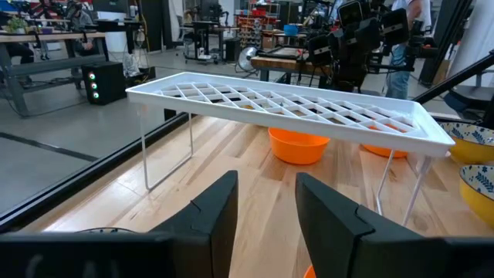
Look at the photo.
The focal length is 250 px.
Which way must the camera pan, right or left, for the white rack at (x=388, y=123) to arrive at the middle of the frame? Return JSON.
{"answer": "right"}
Which way should the camera pan to push the white rack at (x=388, y=123) out of the frame as quickly as possible: left or right? Return JSON.
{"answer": "left"}
